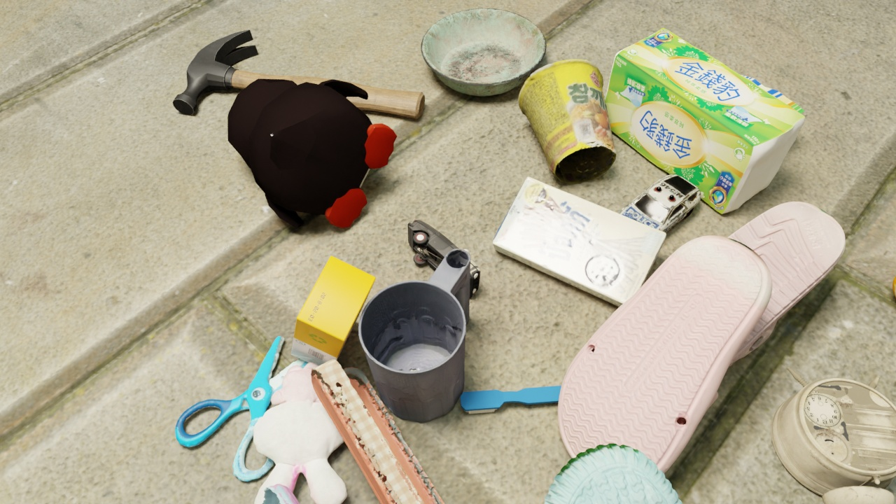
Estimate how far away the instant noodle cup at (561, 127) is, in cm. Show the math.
Edges: (556, 61), (576, 181)
Real span across the line of sight ≈ 13.4 cm
Span in pixels = √((576 - 556)² + (181 - 61)²) = 122 px
Focal length ≈ 640 px
Depth = focal length × real span / span in pixels = 640 × 13.4 / 122 = 70.3 cm
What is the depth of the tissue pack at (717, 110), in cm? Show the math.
Edges: (613, 58), (779, 168)
Real span across the line of sight ≈ 21.8 cm
Span in pixels = √((779 - 613)² + (168 - 58)²) = 199 px
Depth = focal length × real span / span in pixels = 640 × 21.8 / 199 = 70.1 cm
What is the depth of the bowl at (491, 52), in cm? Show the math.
Edges: (421, 52), (545, 52)
Real span across the line of sight ≈ 15.9 cm
Span in pixels = 545 - 421 = 124 px
Depth = focal length × real span / span in pixels = 640 × 15.9 / 124 = 82.1 cm
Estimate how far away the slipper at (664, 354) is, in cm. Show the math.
Edges: (711, 236), (575, 456)
Real span across the line of sight ≈ 20.7 cm
Span in pixels = √((711 - 575)² + (456 - 236)²) = 259 px
Depth = focal length × real span / span in pixels = 640 × 20.7 / 259 = 51.2 cm
